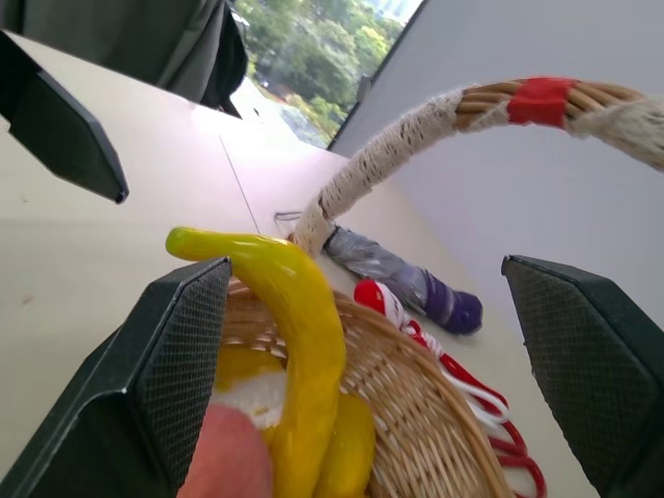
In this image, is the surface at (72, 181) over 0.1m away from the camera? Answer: yep
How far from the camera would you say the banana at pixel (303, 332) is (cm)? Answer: I'd say 17.8cm.
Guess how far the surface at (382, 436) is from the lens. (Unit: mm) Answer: Maybe 260mm.
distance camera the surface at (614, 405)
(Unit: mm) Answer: About 64mm from the camera.
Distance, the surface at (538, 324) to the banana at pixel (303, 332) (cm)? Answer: About 10.9cm.
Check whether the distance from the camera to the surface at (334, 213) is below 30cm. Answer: yep
